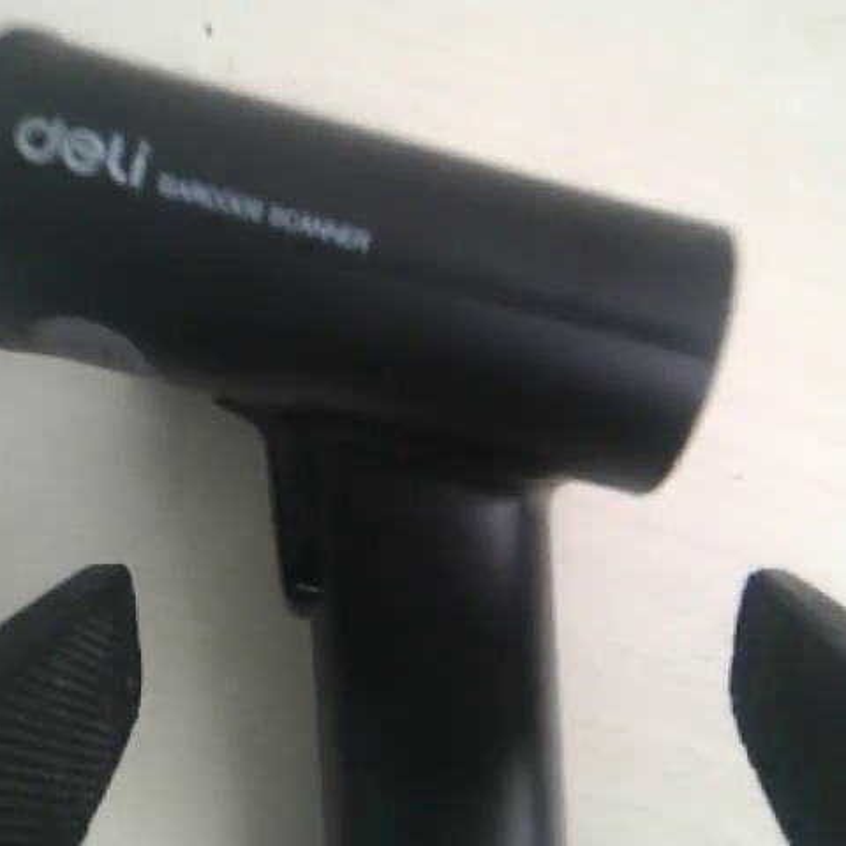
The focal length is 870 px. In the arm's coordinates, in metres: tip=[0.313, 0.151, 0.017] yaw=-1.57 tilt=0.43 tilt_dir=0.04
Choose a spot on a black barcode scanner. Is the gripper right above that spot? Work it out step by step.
Black barcode scanner: at (369, 300)
Going straight down, the gripper lands at: (445, 624)
Gap right in the picture: about -0.011 m
Gap up in the picture: about 0.043 m
Picture right, in the arm's axes = (cos(yaw), sin(yaw)) = (cos(-1.57), sin(-1.57)) = (0.001, -1.000)
Picture up, in the arm's axes = (-sin(yaw), cos(yaw)) = (1.000, 0.001)
Move = gap right * picture right + gap up * picture up = -0.011 * (0.001, -1.000) + 0.043 * (1.000, 0.001) = (0.043, 0.011) m
Target = tip + move = (0.313, 0.151) + (0.043, 0.011) = (0.356, 0.162) m
Length of the move = sqrt(0.043^2 + 0.011^2) = 0.044 m
Lined up (within 0.02 m)? 0.044 >= 0.02, so no
